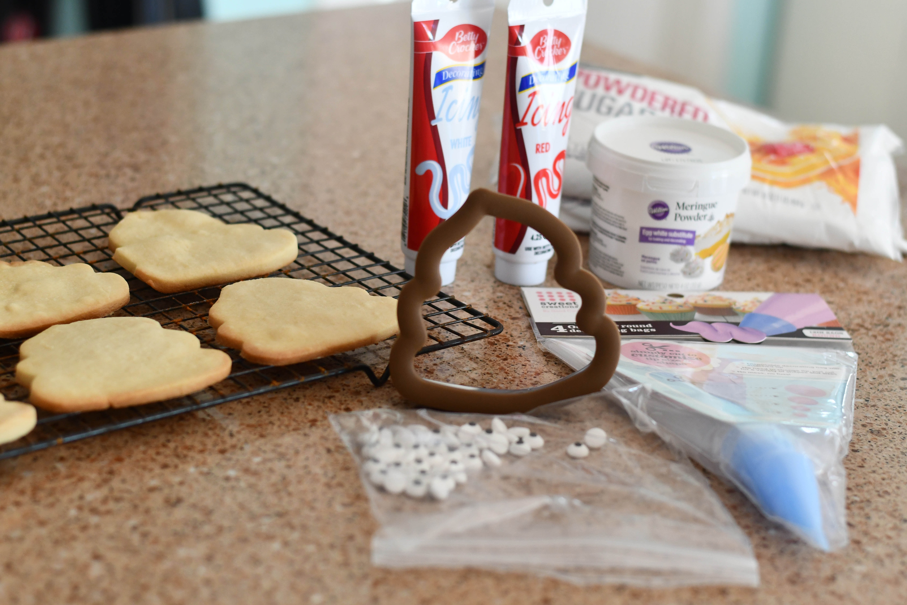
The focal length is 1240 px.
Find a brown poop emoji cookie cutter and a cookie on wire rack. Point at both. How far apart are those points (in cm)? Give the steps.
Brown poop emoji cookie cutter: pixel (564, 277), depth ~ 49.6 cm
Cookie on wire rack: pixel (115, 365), depth ~ 49.7 cm
Difference across the image ~ 18.3 cm
Depth difference = 49.7 - 49.6 = 0.1 cm
Straight-line distance = sqrt(difference across the image**2 + depth difference**2) = sqrt(18.3**2 + 0.1**2) = 18.3 cm
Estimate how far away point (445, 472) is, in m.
0.468
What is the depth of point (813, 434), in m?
0.493
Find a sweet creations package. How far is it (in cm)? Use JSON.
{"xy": [732, 388], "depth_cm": 52.4}
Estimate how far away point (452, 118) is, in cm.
58.5
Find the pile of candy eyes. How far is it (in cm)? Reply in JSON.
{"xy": [450, 454], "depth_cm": 47.8}
